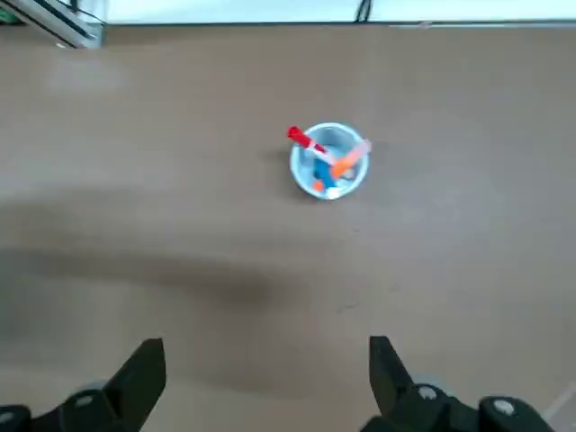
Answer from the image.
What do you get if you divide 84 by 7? 84 divided by 7 is 12.
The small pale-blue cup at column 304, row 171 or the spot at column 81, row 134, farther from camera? spot at column 81, row 134
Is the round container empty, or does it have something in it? It has several colourful items in it.
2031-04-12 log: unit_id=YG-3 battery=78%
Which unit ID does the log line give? The log line gives the unit ID as YG-3.
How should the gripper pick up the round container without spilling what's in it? Grip it gently by the rim or sides and keep it level as it is lifted.
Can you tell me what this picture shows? A pale-blue cup holding red, orange, blue and white items sits on a plain brownish surface, with two dark gripper fingers at the bottom edge.
